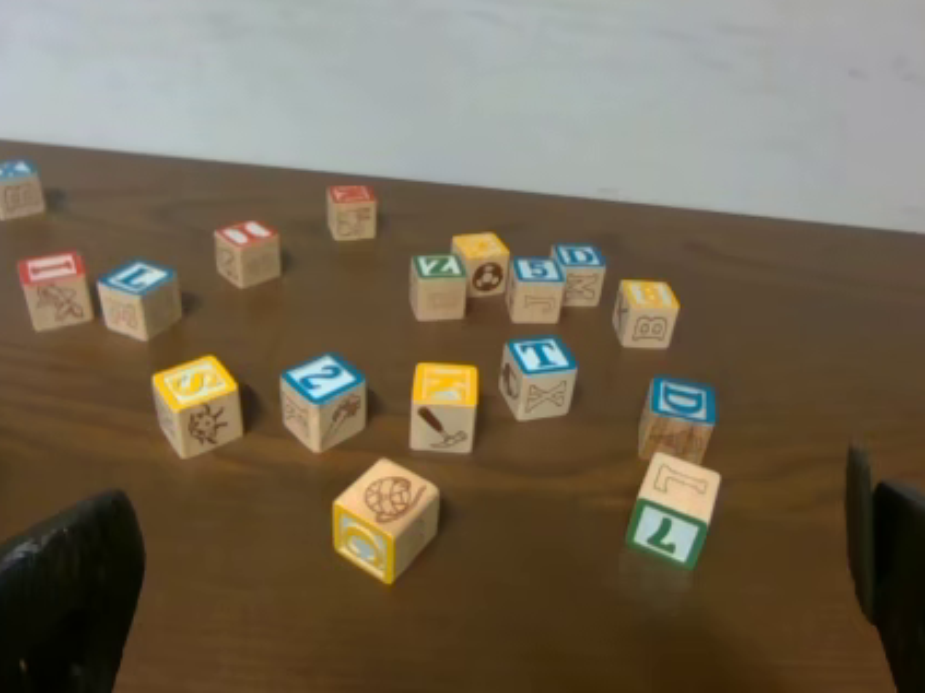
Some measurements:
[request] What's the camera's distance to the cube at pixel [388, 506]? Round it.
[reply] Close to 11 in.
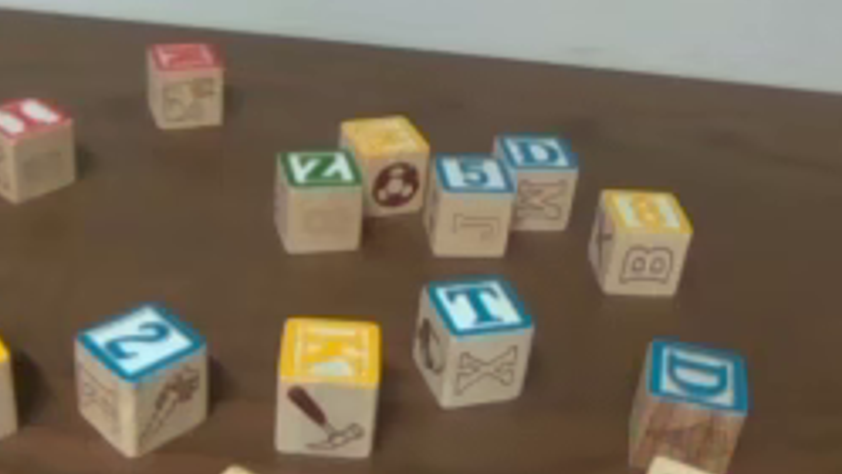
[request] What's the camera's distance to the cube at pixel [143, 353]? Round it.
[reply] Close to 13 in.
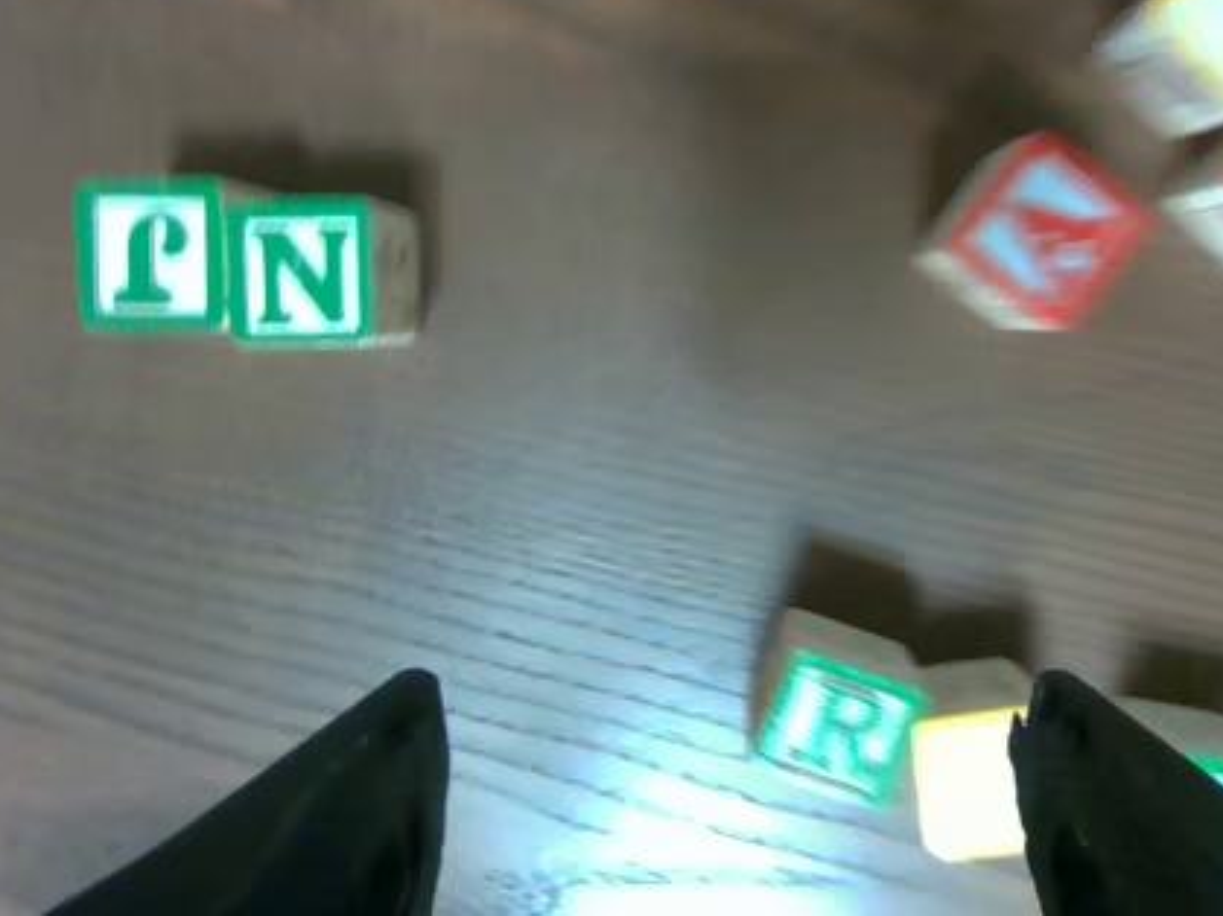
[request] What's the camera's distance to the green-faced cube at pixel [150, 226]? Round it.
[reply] Close to 7 in.
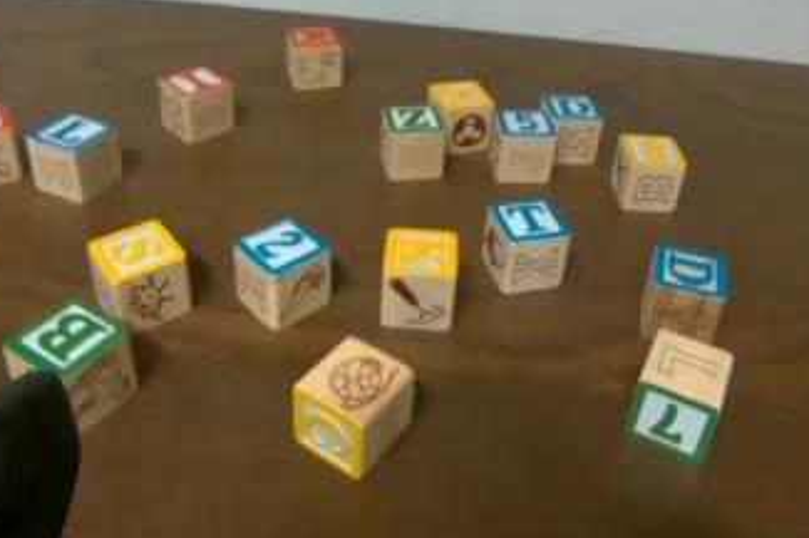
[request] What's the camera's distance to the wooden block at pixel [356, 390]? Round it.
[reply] Close to 11 in.
